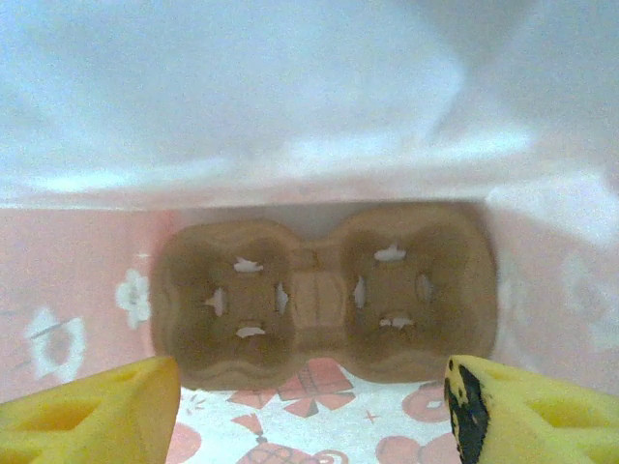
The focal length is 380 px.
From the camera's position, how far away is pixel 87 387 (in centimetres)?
7.4

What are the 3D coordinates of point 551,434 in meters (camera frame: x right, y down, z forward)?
(0.038, 0.031, 0.057)

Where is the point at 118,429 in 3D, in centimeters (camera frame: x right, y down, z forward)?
(-3.3, 3.5, 6.6)

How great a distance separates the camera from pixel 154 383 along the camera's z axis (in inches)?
3.15

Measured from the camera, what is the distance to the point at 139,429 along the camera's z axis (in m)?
0.074

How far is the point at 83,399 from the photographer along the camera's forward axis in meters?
0.071

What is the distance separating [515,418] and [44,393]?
0.279 feet

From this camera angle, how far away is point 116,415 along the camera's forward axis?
0.216ft

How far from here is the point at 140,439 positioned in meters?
0.075

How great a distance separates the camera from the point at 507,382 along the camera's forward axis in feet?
0.242

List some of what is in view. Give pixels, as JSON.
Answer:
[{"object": "carrier", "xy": [324, 296]}]

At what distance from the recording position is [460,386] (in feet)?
0.275
